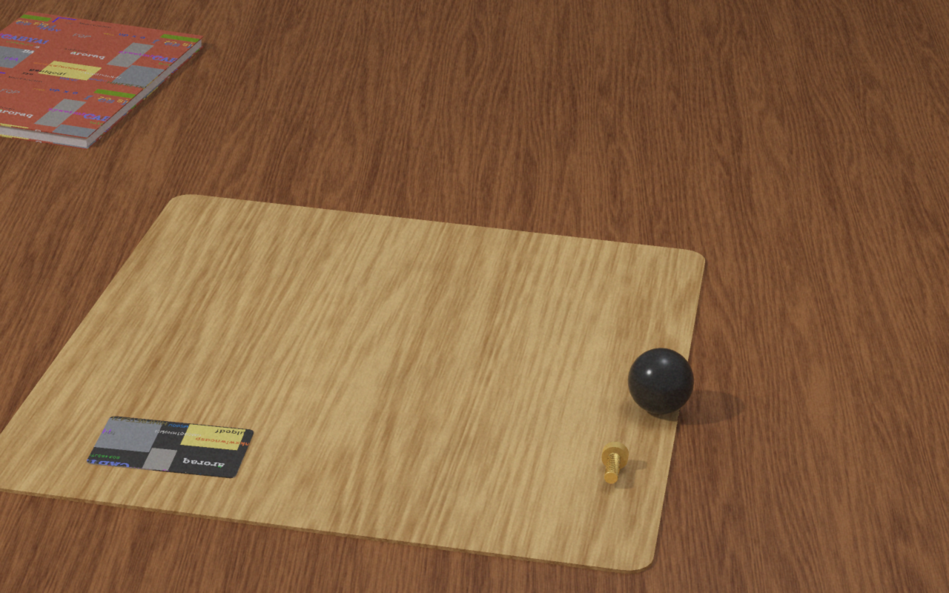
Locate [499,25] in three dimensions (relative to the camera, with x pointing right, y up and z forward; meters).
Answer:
(0.022, 0.238, 1.921)

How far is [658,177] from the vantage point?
163.9cm

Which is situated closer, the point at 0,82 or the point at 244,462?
the point at 244,462

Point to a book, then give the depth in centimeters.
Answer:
(81, 75), 174.5 centimeters

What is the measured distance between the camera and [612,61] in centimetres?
185.3

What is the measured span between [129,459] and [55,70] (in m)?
0.598

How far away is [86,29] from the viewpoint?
1839 mm

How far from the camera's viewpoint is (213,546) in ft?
3.841

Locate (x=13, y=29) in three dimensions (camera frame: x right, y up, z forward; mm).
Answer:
(-386, 224, 1831)

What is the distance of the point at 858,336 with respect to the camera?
142.2cm

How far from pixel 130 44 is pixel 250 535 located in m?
0.734

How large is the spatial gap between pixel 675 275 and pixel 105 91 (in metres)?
0.506

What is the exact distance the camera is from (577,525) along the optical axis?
1201 millimetres

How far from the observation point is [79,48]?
1798mm

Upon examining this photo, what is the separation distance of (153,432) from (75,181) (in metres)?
0.371

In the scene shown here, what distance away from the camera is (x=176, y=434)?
1.267 meters

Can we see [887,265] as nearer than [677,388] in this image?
No

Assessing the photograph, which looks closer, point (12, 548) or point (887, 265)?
point (12, 548)

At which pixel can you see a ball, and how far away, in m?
[660,381], 1.291 m
